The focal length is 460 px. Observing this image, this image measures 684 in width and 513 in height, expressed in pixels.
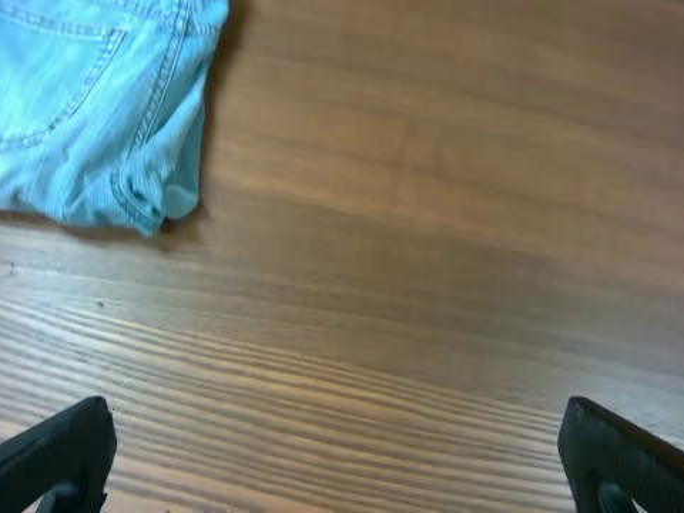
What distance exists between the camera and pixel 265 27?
1.395 ft

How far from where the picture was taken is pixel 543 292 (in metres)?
0.375

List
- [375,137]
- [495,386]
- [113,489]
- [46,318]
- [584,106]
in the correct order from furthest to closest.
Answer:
[584,106] → [375,137] → [495,386] → [46,318] → [113,489]

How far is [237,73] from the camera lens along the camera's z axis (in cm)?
40.2

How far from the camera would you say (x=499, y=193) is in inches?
15.87

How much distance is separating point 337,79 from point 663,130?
33.6 cm

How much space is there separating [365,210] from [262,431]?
18.2 cm

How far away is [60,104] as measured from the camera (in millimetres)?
328

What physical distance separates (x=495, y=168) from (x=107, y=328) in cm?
33.6

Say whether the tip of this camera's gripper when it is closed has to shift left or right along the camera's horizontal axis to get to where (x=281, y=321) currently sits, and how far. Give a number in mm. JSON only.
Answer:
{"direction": "left", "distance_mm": 42}

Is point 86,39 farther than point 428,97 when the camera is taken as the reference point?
No

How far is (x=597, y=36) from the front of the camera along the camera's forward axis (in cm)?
50.0

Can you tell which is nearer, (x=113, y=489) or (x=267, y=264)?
(x=113, y=489)

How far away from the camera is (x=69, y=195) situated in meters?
0.297

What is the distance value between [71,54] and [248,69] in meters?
0.136

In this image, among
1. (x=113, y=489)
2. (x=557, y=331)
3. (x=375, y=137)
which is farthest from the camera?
(x=375, y=137)

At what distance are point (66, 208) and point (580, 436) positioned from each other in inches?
12.39

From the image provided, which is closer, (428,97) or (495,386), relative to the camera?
(495,386)

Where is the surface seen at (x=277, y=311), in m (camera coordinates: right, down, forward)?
(-0.046, 0.039, 0.332)

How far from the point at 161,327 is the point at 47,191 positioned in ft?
0.377

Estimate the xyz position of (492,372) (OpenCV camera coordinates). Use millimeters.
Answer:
(112, 86, 343)

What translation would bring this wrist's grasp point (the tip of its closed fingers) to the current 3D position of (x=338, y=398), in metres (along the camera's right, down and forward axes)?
(-0.001, 0.064, 0.223)

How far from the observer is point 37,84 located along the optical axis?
0.335 m

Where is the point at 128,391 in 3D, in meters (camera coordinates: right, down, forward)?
(-0.137, 0.087, 0.297)

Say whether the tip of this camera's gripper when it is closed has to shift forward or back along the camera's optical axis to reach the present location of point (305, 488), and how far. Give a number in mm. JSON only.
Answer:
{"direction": "forward", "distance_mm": 199}

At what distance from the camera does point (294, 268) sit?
346 mm

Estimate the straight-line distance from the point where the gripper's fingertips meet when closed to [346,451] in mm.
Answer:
232
